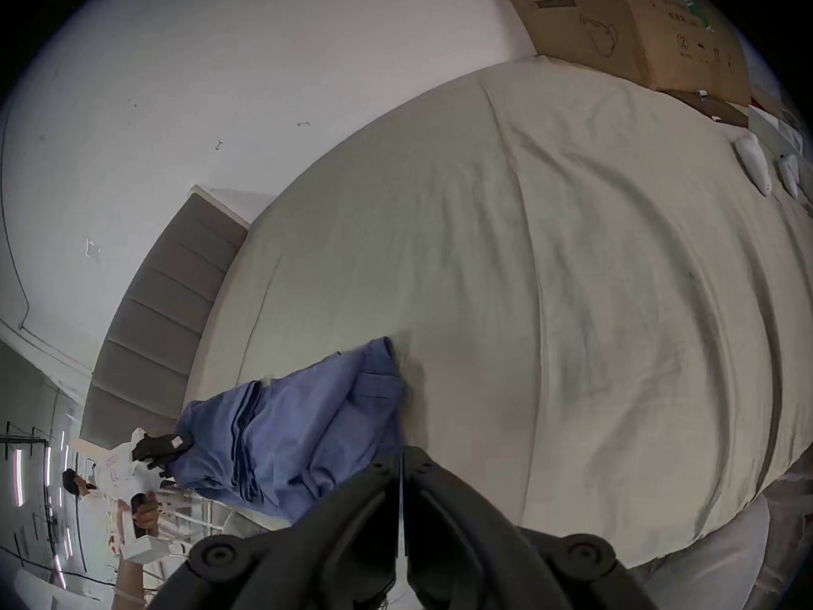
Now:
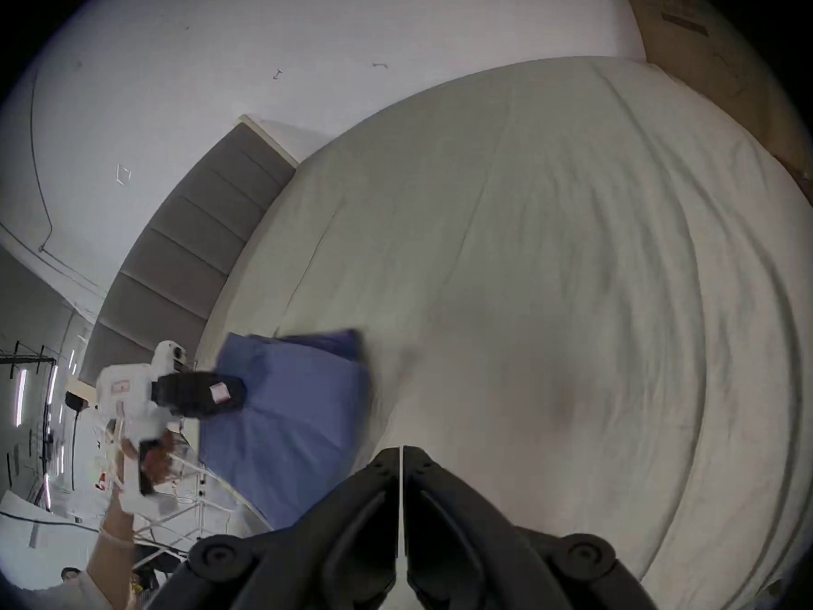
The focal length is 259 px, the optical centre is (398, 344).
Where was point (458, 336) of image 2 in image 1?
[349, 329]
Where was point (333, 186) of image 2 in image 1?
[275, 242]
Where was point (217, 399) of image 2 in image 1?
moved
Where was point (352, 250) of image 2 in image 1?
[287, 290]
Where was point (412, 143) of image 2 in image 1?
[329, 194]
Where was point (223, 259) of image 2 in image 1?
[195, 320]
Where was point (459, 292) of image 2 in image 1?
[350, 299]
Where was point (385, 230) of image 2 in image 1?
[308, 270]
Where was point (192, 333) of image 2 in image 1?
[179, 388]
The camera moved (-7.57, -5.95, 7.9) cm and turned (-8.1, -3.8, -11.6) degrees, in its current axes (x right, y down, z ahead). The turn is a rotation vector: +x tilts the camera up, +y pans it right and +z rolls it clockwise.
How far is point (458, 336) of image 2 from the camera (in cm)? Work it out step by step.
In image 1: (349, 329)
Lens distortion: small
With the camera's turn undone = (349, 329) rotated by (8.1, 3.8, 11.6) degrees = (373, 284)
Shift in x = 373 − 458 = -85 px
Pixels from centre = 373 − 398 = -25 px
Depth = (focal length × move right − pixels from centre × move ahead) ÷ shift = (259 × (-7.57) − (-25) × 7.9) ÷ (-85) = (-1960.63 − (-197.5)) ÷ (-85) = -1763.13 ÷ (-85) = 20.7 cm
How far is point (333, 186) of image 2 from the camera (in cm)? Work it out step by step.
In image 1: (275, 242)
Lens distortion: too large to triangulate
Depth ≈ 50.4 cm
